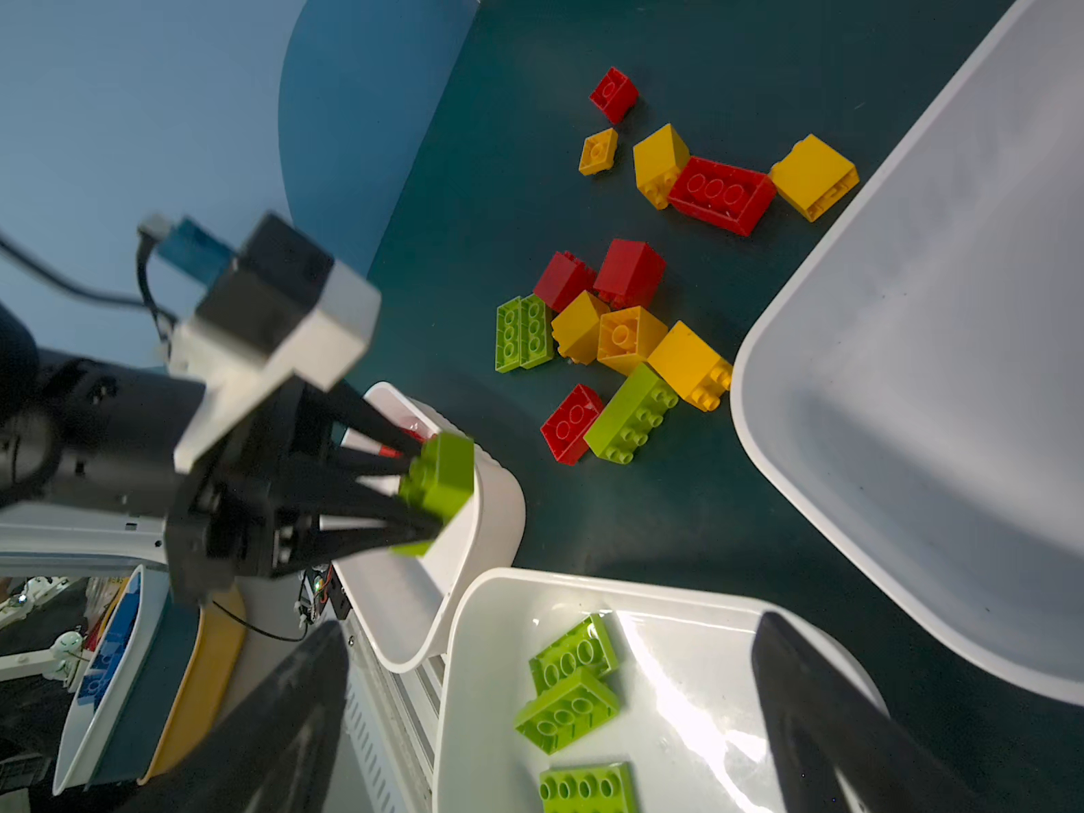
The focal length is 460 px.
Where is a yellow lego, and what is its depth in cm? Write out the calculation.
Position in the image: (812, 175)
Edge pixels: (790, 152), (836, 201)
Size in the image = sqrt((836 - 790)^2 + (201 - 152)^2) = 67 px
Actual size: about 4.0 cm
Depth = focal length * actual size / size in the image = 460 * 4.0 / 67 = 27.5 cm
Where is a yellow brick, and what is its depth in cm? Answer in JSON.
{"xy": [661, 155], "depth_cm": 33.9}
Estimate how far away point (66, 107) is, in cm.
54.5
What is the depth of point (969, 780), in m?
0.18
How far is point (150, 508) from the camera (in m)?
0.19
